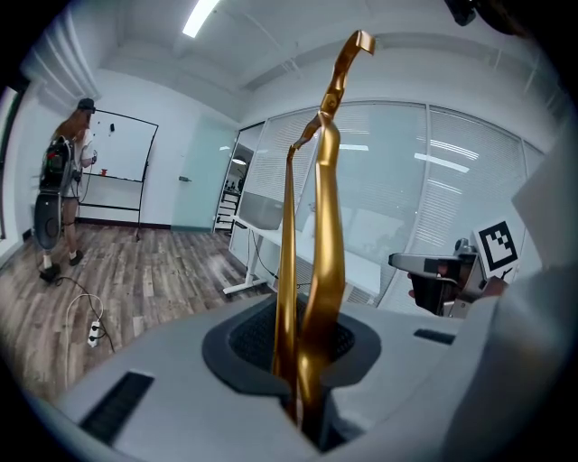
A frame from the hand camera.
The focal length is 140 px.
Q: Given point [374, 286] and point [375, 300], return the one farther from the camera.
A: point [375, 300]
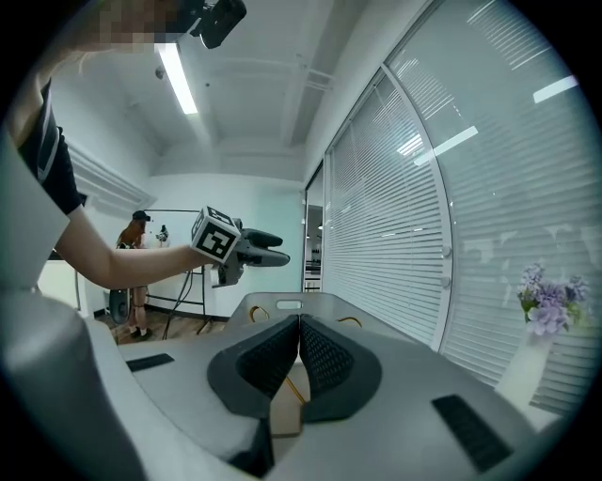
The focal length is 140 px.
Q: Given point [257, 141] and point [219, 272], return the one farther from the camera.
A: point [257, 141]
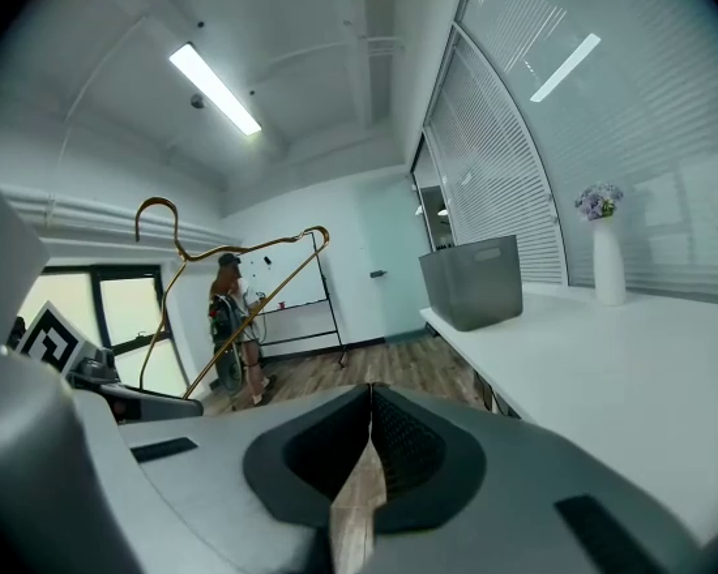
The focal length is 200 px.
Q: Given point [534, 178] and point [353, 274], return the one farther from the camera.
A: point [353, 274]
